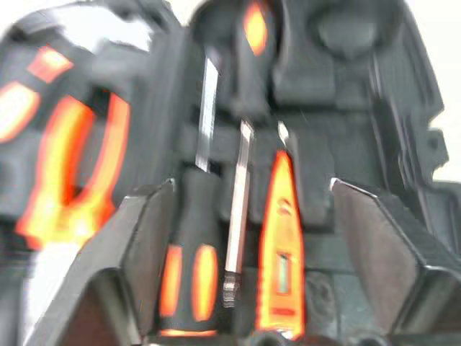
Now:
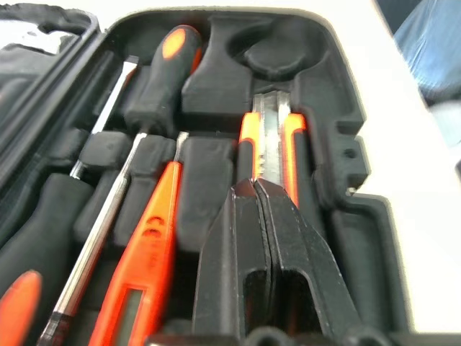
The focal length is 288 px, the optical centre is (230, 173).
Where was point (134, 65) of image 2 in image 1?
[217, 52]
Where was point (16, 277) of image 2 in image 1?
[197, 250]
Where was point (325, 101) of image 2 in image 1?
[406, 87]
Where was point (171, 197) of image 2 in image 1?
[289, 183]
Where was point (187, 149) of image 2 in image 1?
[293, 141]
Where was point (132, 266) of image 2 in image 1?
[275, 238]
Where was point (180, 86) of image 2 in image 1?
[268, 74]
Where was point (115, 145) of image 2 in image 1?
[229, 140]
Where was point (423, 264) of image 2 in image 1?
out of view
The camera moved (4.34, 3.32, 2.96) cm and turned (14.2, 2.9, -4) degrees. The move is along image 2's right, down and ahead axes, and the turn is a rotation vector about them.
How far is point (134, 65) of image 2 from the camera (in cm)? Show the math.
Same point in image 1: (217, 52)
Lens distortion: small
Without the rotation = (217, 52) rotated by (-14.2, -2.9, 4) degrees = (209, 128)
Shift in x = 209 − 134 = 75 px
Pixels from centre = 209 − 230 = -21 px
Depth = (focal length × move right − pixels from centre × move ahead) ÷ shift = (288 × 4.34 − (-21) × 2.96) ÷ 75 = (1249.92 − (-62.16)) ÷ 75 = 1312.08 ÷ 75 = 17.5 cm
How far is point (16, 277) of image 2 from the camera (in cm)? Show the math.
Same point in image 1: (197, 250)
Lens distortion: small
Without the rotation = (197, 250) rotated by (-14.2, -2.9, 4) degrees = (169, 331)
Shift in x = 169 − 16 = 153 px
Pixels from centre = 169 − 230 = -61 px
Depth = (focal length × move right − pixels from centre × move ahead) ÷ shift = (288 × 4.34 − (-61) × 2.96) ÷ 153 = (1249.92 − (-180.56)) ÷ 153 = 1430.48 ÷ 153 = 9.3 cm
